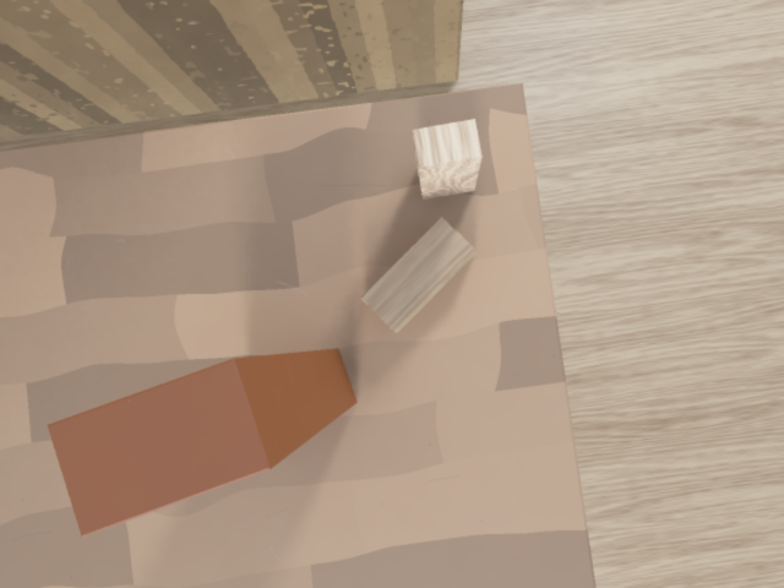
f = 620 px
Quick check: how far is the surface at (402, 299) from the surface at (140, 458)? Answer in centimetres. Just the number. 23
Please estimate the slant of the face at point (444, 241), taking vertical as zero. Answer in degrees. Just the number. 90
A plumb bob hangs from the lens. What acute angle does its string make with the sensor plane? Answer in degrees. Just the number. 84
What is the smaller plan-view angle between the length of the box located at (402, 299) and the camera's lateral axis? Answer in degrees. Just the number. 45
